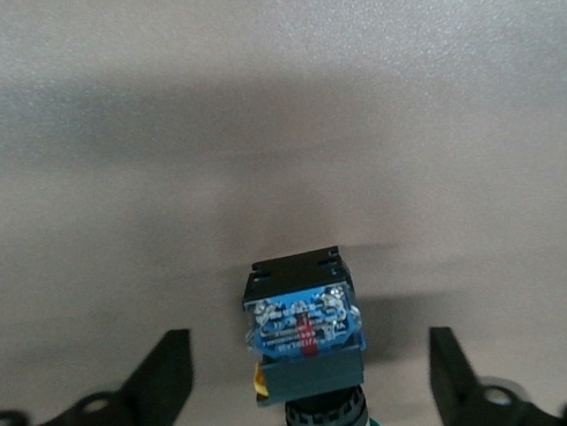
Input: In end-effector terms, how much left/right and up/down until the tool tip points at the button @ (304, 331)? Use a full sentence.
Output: To line the gripper up with the button @ (304, 331), it should move 0.0 cm left and 1.6 cm up.
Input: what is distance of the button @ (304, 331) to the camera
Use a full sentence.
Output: The z-distance from the camera to the button @ (304, 331) is 13.6 cm.
